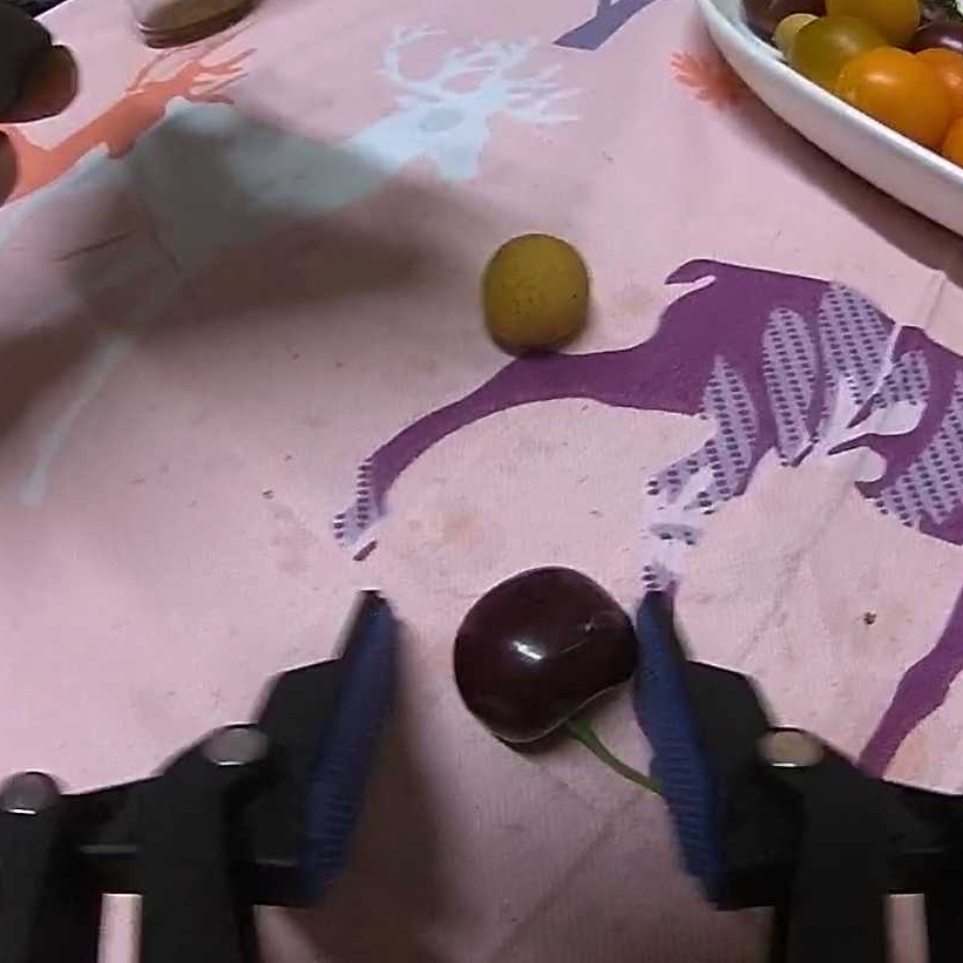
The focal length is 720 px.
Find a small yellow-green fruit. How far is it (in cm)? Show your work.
Pixel: (535, 291)
Edges: (529, 233), (541, 353)
Size in pixels = sqrt((541 - 529)**2 + (353 - 233)**2) = 121 px
Actual size ~ 2.8 cm
Distance from the camera = focal length * actual size / size in pixels = 720 * 2.8 / 121 = 16.7 cm
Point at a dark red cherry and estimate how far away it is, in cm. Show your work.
Pixel: (543, 652)
Edges: (467, 707), (610, 595)
Size in pixels = sqrt((610 - 467)**2 + (707 - 595)**2) = 182 px
Actual size ~ 2.9 cm
Distance from the camera = focal length * actual size / size in pixels = 720 * 2.9 / 182 = 11.5 cm
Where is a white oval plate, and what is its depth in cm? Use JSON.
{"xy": [816, 101], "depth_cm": 17.6}
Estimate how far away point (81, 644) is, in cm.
12.3
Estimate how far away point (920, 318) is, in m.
0.171
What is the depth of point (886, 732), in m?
0.114
